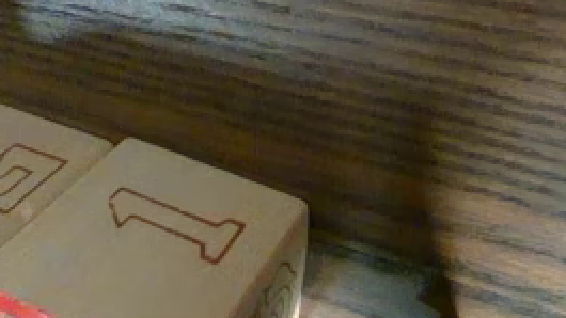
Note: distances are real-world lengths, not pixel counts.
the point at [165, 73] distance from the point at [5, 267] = 3.0 cm
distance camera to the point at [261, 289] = 8.5 cm
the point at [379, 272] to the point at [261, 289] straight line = 1.9 cm
